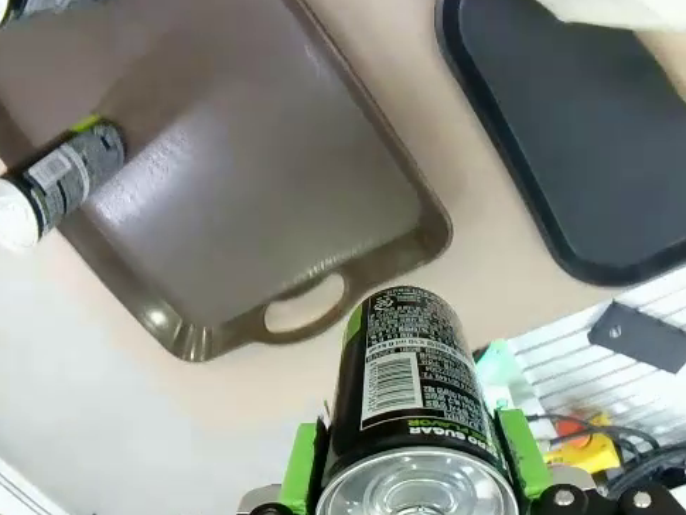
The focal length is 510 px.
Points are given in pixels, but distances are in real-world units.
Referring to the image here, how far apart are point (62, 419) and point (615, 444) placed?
266.2 centimetres

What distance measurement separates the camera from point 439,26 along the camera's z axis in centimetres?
27.6

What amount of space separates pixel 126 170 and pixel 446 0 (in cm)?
26.5

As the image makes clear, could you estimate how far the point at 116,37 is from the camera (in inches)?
12.51

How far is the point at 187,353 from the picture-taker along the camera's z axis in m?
0.454

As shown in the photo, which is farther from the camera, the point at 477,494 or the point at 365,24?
the point at 365,24

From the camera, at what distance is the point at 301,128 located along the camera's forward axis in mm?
336

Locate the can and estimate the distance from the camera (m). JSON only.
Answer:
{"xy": [406, 394], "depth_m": 0.125}

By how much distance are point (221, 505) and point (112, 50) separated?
2723 millimetres

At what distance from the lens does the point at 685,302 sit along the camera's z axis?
0.521 metres

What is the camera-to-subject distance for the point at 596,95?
0.940 feet

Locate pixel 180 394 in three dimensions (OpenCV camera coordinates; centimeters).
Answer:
(-17.9, 14.7, 52.9)

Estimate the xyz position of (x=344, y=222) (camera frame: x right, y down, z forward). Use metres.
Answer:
(0.001, -0.025, 0.371)

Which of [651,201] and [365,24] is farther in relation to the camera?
[651,201]

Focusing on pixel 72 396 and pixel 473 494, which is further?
pixel 72 396

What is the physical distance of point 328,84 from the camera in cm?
31.7

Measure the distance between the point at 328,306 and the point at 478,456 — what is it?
0.999ft

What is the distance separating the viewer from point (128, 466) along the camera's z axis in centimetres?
251.5
